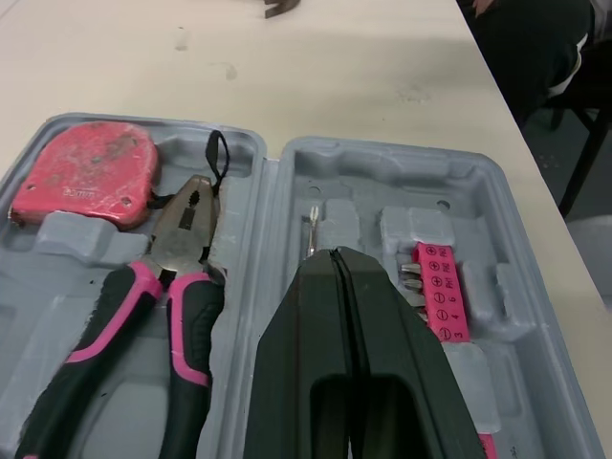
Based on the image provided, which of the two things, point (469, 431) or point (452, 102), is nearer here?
point (469, 431)

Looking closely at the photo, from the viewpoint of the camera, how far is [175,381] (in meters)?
0.134

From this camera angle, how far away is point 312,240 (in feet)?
0.569

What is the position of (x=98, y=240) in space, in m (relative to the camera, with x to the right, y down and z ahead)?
(-0.093, 0.004, 0.166)

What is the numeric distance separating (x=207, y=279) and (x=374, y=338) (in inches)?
4.31

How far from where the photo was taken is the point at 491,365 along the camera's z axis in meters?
0.157

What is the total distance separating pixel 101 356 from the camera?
0.443 feet

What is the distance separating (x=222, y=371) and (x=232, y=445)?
0.025 m

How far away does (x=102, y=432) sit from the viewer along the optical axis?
0.129 metres

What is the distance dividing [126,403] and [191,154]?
12.7 cm

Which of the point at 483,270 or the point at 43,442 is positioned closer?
the point at 43,442

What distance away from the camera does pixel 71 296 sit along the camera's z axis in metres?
0.154

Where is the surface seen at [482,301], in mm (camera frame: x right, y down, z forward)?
(76, 30, 159)

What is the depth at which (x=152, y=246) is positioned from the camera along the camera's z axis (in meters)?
0.166

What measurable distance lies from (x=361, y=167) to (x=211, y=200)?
0.273 feet

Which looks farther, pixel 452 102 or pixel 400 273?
pixel 452 102

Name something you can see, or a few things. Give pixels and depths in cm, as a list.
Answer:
- red tape measure (83, 175): 17.9 cm
- pink-handled pliers (173, 288): 15.1 cm

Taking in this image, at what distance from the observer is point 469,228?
0.188 meters
